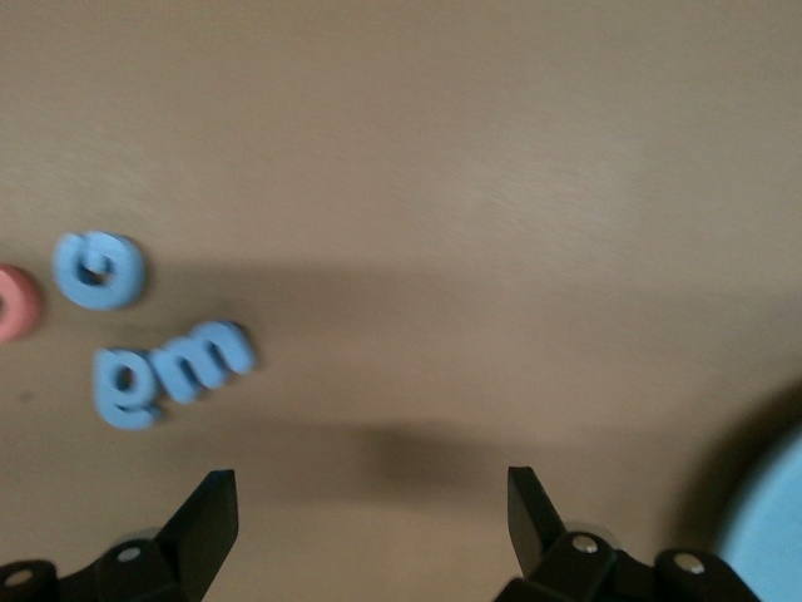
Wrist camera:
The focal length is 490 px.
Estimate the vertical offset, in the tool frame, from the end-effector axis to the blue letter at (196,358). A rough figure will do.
up: 3 cm
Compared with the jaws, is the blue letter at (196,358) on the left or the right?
left
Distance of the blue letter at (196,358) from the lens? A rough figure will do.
20 cm
